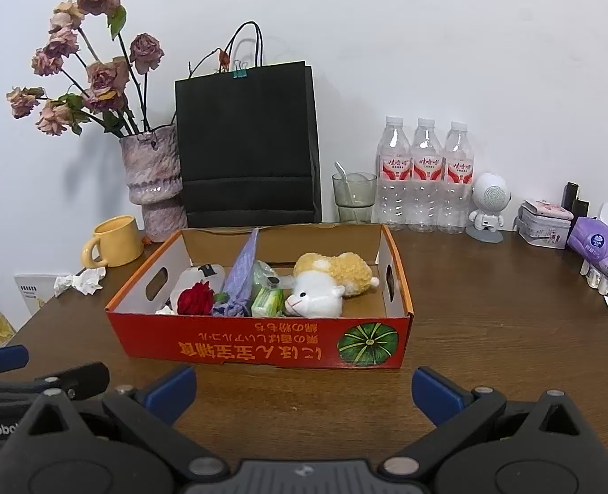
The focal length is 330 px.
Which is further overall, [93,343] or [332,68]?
[332,68]

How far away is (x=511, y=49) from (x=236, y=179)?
61.7cm

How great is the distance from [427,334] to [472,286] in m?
0.145

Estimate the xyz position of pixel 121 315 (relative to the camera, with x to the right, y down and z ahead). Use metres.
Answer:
(-0.200, 0.070, 0.318)

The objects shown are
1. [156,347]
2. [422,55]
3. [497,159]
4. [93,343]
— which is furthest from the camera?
[497,159]

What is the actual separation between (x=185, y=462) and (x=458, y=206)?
0.659 m

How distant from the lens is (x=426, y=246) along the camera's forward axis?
588 mm

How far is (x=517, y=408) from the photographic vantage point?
0.071 m

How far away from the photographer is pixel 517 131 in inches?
22.03

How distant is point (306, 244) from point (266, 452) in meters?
0.327

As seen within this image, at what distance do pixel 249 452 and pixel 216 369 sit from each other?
0.113m

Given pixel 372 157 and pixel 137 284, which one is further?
pixel 372 157

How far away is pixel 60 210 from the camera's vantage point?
0.807 m

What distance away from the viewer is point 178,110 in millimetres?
552

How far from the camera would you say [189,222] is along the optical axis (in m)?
0.637

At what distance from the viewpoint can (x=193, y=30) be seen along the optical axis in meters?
0.567

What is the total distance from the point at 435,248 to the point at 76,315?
63.5 centimetres

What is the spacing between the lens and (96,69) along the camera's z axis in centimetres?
41.9

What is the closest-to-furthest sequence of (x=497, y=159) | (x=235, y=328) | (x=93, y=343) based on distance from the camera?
(x=235, y=328)
(x=93, y=343)
(x=497, y=159)

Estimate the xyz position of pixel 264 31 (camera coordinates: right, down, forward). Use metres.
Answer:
(-0.076, -0.436, 0.559)

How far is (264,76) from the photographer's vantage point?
509 mm

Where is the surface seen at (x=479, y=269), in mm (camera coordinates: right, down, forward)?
(294, 30, 501)

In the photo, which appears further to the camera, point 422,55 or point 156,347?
point 422,55
